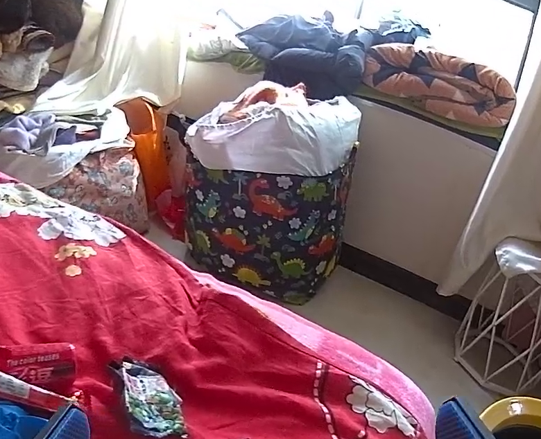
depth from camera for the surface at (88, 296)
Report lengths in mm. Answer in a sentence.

The depth of the surface at (88, 296) is 349 millimeters.

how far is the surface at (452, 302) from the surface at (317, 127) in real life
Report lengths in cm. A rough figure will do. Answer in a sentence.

The actual distance between the surface at (317, 127) and the surface at (452, 302) is close to 80 centimeters.

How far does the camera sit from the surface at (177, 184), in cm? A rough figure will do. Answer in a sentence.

The surface at (177, 184) is at a depth of 166 centimeters.

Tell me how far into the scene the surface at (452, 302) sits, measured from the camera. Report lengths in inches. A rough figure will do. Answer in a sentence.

In this image, the depth of the surface at (452, 302) is roughly 56 inches.

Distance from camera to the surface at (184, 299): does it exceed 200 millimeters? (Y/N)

Y

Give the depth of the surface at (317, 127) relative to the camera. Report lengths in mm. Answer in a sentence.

The surface at (317, 127) has a depth from the camera of 1153 millimeters.

